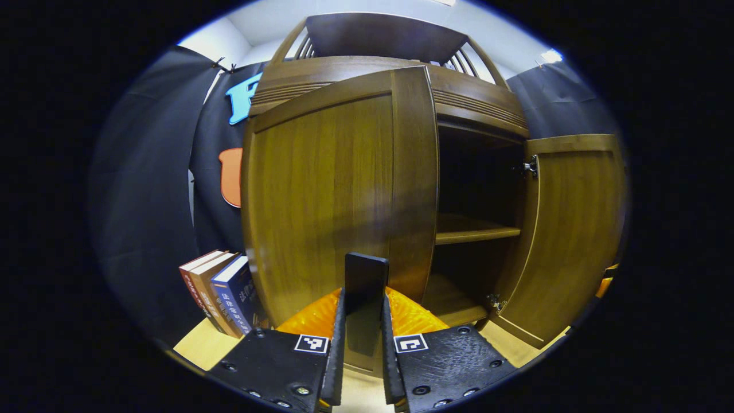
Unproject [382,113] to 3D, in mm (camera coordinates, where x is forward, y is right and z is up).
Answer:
(133, 14, 89)

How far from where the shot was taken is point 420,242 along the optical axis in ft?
0.451

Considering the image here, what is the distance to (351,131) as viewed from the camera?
147 millimetres

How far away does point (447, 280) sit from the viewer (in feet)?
1.775

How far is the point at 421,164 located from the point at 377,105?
6.9cm

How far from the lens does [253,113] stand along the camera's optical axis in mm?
202

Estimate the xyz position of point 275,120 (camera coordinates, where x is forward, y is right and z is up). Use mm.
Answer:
(182, -111, 123)

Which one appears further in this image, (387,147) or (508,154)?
(508,154)

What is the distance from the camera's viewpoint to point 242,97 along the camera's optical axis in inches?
22.04

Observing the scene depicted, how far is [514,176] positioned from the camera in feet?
0.937

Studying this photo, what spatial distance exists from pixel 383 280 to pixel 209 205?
0.846 metres

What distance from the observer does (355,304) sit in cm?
11.0

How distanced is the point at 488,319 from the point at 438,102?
0.573 m

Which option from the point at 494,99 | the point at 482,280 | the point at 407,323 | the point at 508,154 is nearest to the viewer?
the point at 407,323

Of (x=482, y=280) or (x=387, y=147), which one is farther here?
(x=482, y=280)

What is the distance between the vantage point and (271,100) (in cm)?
20.3

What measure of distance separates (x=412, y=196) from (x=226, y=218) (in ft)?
2.604

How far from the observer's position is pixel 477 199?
0.427 metres

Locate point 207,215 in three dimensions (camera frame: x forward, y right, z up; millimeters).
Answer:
(589, -701, -35)

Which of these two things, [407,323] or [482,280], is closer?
[407,323]

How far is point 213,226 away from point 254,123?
694mm

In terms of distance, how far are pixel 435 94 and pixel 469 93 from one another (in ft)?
0.250

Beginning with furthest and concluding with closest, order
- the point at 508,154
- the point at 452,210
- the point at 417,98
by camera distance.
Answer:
the point at 452,210, the point at 508,154, the point at 417,98
